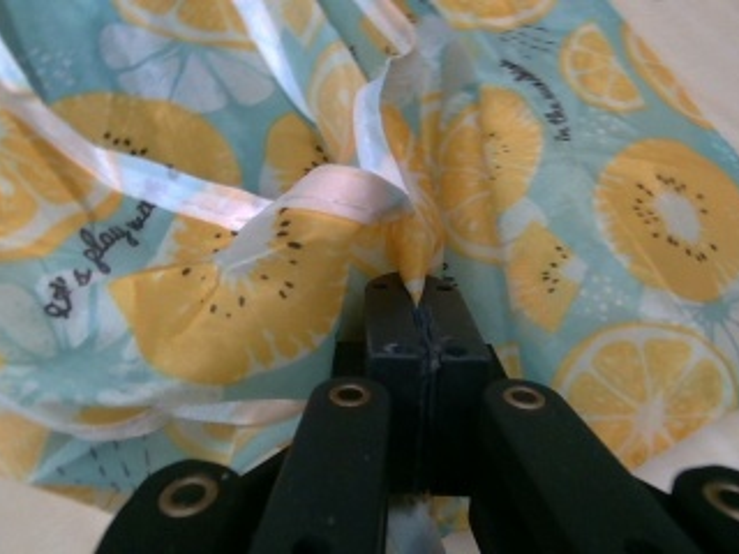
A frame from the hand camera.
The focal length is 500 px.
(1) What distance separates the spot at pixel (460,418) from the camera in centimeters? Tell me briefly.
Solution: Depth: 7.7 cm.
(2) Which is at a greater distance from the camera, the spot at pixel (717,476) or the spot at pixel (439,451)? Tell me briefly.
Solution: Farther: the spot at pixel (439,451)
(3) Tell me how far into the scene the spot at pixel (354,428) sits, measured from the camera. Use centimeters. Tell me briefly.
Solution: 6.2 cm or so.
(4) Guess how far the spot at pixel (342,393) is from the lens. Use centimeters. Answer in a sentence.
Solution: The camera is 7.1 cm from the spot at pixel (342,393).
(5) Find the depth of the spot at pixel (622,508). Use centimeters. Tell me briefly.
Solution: Roughly 5.0 cm from the viewpoint.
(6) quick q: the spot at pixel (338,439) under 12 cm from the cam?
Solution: yes
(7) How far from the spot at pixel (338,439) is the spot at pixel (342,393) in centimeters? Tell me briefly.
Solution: Best guess: 1.1 cm.
